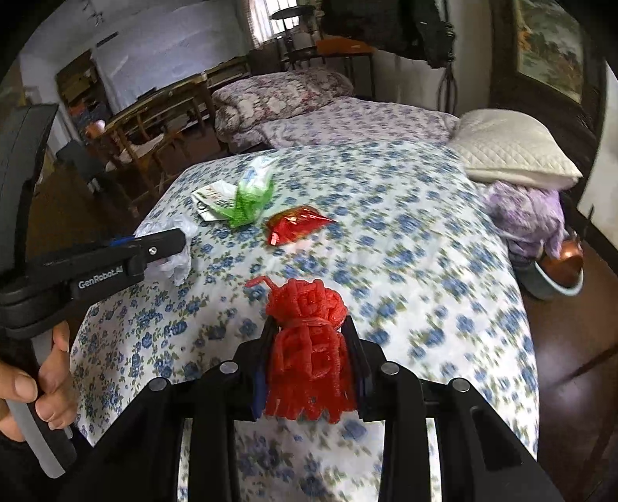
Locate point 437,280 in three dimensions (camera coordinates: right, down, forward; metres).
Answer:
(0.101, 0.023, 0.169)

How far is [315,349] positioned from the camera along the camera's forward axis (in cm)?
8.8

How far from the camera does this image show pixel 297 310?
0.105 m

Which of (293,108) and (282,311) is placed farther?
(293,108)

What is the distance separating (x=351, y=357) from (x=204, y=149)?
2.350 m

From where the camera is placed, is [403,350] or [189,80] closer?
[403,350]

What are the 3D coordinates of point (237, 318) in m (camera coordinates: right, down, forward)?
(-0.057, 0.053, 0.179)

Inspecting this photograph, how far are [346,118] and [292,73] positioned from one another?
0.556 m

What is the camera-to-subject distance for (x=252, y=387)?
0.229ft

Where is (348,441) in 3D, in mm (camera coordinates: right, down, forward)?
(24, 112, 108)

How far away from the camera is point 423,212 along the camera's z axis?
22.3cm

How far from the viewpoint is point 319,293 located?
0.110 m

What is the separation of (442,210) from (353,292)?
0.442 ft

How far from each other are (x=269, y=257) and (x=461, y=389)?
0.613 feet

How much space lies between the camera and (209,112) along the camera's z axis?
5.320 ft

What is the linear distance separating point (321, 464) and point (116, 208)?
221.4cm

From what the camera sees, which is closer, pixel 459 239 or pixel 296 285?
pixel 296 285

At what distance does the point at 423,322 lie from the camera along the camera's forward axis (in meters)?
0.150

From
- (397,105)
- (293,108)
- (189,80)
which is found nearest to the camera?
(397,105)

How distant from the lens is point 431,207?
0.227 meters

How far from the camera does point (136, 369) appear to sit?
156 mm

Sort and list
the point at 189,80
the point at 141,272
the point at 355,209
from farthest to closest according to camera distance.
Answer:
the point at 189,80
the point at 355,209
the point at 141,272

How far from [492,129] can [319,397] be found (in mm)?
753
